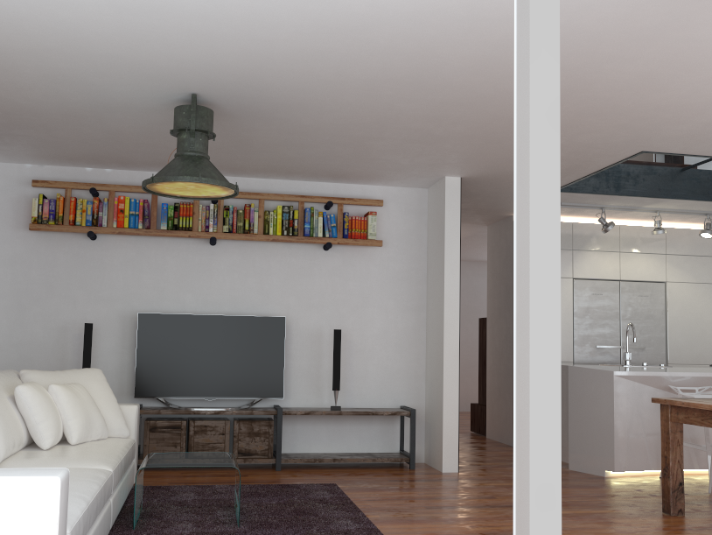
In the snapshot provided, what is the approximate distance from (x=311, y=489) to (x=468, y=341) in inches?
310

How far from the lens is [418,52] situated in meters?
3.92

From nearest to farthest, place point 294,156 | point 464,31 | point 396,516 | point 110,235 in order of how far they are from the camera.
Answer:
point 464,31 → point 396,516 → point 294,156 → point 110,235

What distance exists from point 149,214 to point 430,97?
3019 millimetres

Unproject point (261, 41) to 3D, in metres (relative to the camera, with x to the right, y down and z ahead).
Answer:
(-0.47, -1.11, 3.82)

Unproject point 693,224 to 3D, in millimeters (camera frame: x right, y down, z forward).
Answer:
(3877, -492, 8924)

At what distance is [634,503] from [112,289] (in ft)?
14.5

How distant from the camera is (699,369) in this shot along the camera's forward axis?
6.92 metres

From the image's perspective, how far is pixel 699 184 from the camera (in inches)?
295

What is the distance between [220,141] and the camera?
5.70m

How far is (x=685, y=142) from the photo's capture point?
5.46 m

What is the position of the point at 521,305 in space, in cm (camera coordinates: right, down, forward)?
(44, 10, 206)

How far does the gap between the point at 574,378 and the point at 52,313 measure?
449 cm

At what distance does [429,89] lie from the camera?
4475 mm

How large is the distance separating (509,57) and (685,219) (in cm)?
547

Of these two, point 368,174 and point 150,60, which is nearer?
point 150,60

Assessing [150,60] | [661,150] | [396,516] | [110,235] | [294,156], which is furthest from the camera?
[110,235]

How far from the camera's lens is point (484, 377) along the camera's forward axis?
9373 mm

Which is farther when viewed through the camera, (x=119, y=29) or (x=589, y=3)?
(x=119, y=29)

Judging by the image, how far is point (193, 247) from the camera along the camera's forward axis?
267 inches

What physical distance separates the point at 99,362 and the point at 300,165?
2373 mm

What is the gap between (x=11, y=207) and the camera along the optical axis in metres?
6.52

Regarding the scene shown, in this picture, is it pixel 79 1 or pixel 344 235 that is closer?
pixel 79 1
